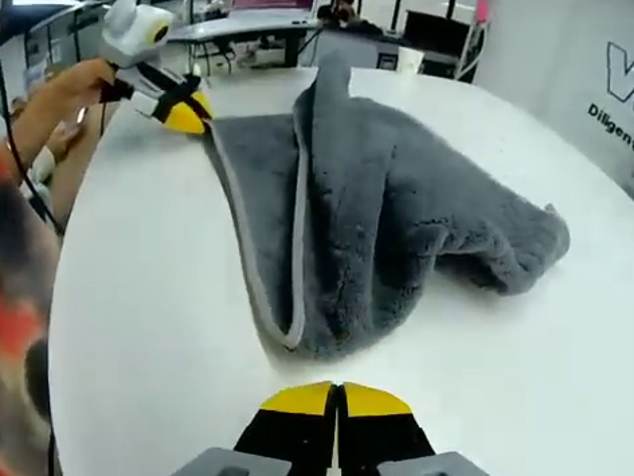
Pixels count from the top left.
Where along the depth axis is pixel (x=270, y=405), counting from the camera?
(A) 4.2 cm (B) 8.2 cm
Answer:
(B) 8.2 cm
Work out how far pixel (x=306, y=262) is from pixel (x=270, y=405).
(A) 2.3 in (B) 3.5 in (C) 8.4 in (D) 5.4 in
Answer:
(B) 3.5 in
